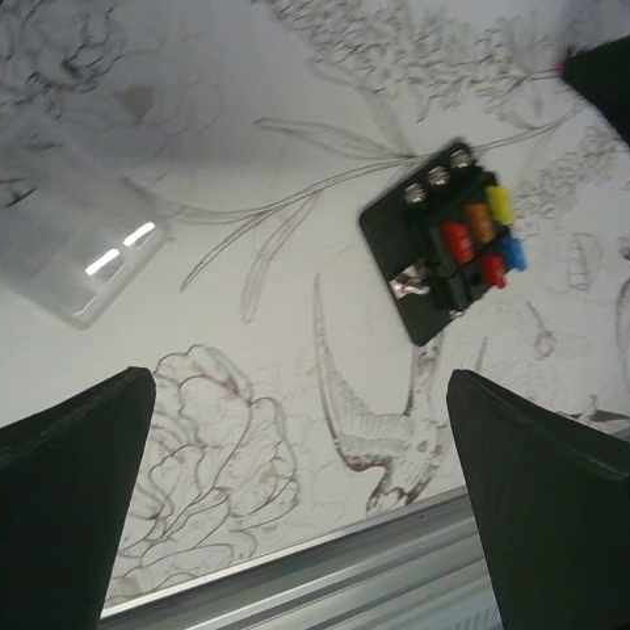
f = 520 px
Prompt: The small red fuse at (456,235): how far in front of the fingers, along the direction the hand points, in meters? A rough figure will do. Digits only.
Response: 0.10

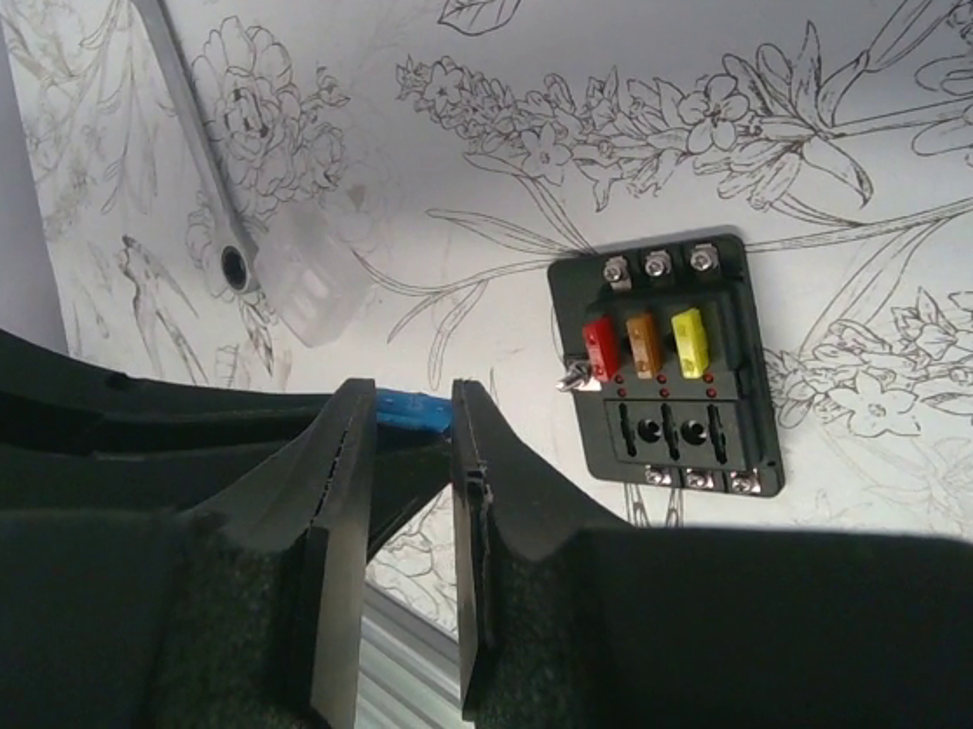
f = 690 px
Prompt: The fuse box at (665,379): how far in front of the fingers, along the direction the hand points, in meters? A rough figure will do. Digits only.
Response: 0.04

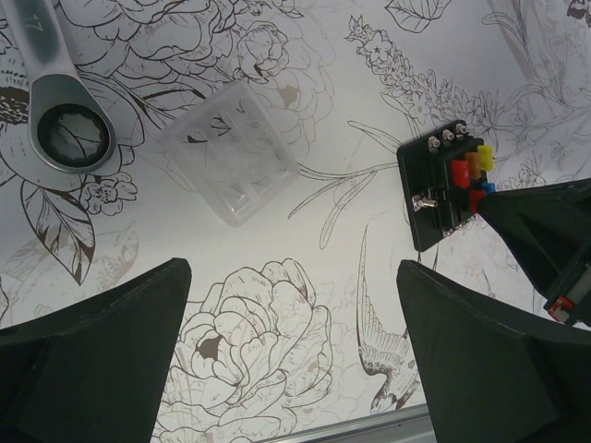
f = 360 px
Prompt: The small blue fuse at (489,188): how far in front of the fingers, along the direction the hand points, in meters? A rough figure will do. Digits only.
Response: 0.11

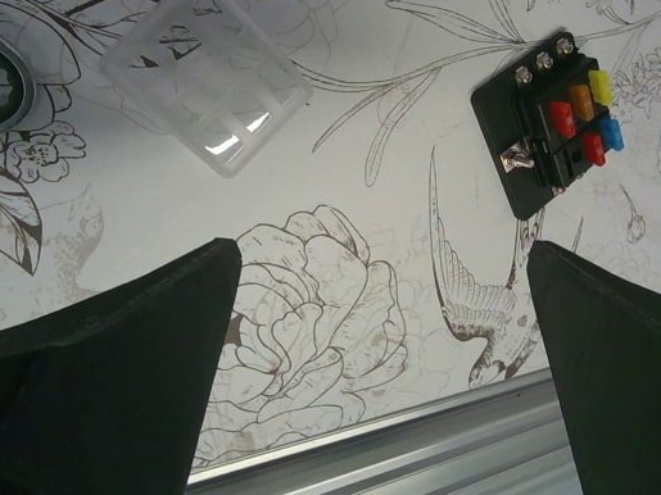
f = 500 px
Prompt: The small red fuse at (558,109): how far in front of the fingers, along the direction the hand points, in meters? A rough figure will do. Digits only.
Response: 0.11

